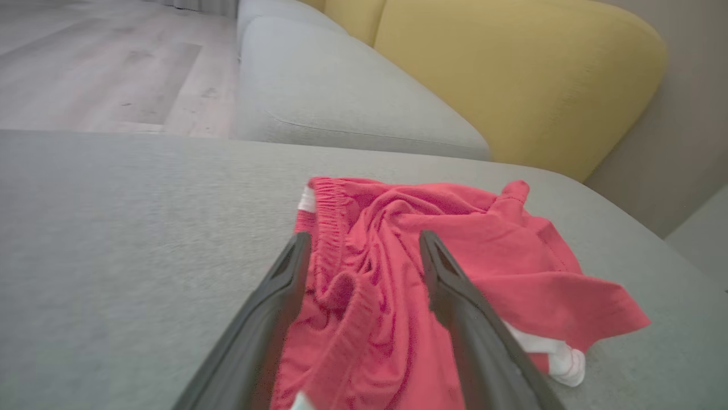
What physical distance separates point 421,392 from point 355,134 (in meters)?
0.462

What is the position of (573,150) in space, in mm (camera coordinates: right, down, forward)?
(517, -167, 673)

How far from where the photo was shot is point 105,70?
1178 mm

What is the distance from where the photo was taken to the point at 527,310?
0.155m

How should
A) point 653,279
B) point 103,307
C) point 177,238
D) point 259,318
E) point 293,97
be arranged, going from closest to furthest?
point 259,318
point 103,307
point 177,238
point 653,279
point 293,97

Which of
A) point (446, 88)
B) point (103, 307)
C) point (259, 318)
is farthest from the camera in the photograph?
point (446, 88)

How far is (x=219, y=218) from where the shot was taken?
19.7cm

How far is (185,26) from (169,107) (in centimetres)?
160.3

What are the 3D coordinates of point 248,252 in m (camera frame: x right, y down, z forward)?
(-0.076, 0.022, 0.181)

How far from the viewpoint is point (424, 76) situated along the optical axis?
101.4 centimetres

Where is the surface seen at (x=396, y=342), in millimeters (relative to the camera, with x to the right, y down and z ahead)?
(15, 58, 129)

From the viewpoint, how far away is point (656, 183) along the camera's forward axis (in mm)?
652

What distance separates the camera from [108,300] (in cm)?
13.7

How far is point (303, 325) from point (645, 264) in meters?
0.429

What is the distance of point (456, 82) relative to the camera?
86.3 centimetres

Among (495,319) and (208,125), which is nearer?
(495,319)

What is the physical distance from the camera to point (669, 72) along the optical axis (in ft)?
2.021

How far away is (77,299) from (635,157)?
1033 millimetres

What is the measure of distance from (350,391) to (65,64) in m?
1.820

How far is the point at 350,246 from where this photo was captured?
6.71 inches

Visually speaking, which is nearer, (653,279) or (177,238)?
(177,238)

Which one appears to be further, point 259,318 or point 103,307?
point 103,307

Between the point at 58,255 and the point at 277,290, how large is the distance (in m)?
0.163
